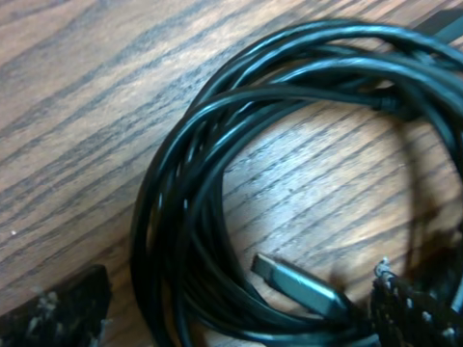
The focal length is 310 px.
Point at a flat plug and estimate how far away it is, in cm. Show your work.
Pixel: (297, 285)
Opposite edges: (253, 257), (347, 314)
Apparent size = sqrt((347 - 253)^2 + (314 - 257)^2) = 110 px
Actual size ≈ 3.9 cm
Distance = focal length * actual size / apparent size = 310 * 3.9 / 110 = 11.0 cm
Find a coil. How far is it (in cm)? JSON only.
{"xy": [322, 173], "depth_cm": 11.6}
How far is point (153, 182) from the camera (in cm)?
10.0
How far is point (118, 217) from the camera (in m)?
0.106
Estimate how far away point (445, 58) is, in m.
0.114
